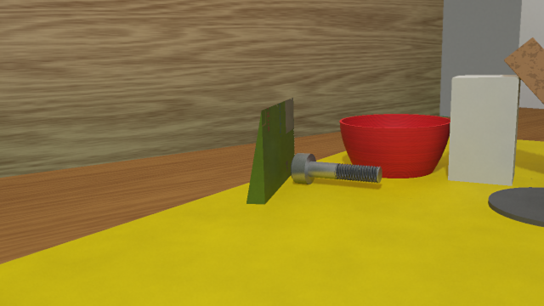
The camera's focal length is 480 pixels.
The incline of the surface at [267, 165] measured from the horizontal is 90°.
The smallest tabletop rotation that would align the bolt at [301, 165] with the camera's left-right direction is 28°.
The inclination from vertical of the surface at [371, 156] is 20°.
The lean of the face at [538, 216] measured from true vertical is 89°.
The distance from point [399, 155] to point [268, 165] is 5.4 inches.
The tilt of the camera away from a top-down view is 79°.
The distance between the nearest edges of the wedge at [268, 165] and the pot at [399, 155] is 1.9 inches.
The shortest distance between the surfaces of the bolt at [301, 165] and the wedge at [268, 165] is 0.4 inches.
